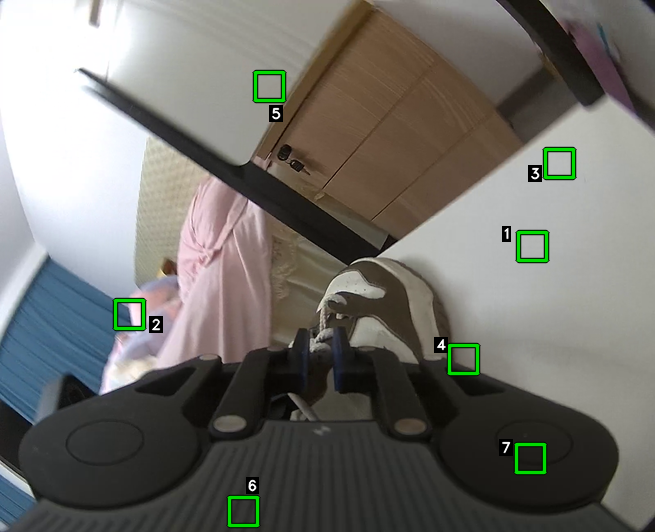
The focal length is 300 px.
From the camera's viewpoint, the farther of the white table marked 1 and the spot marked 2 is the spot marked 2.
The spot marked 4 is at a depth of 7.0 inches.
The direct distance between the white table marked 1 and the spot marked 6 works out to 8.1 inches.
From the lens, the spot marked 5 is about 9.4 inches away.
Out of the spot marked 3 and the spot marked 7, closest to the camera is the spot marked 7.
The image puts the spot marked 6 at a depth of 1.4 inches.
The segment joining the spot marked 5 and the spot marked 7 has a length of 11.6 inches.
